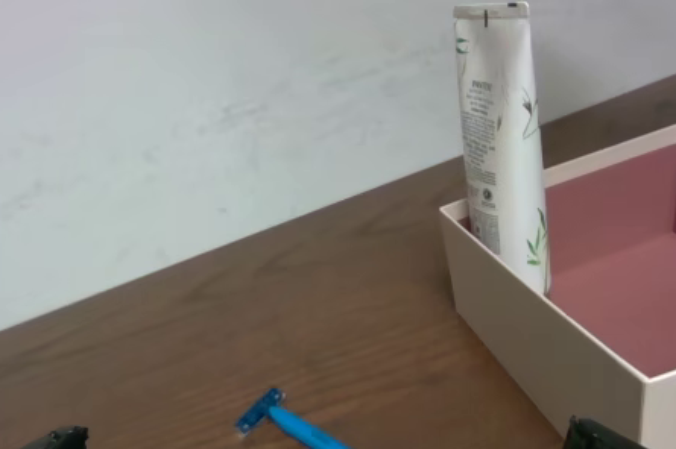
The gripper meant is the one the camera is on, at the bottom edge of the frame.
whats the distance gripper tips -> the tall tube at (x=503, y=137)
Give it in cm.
24.6 centimetres
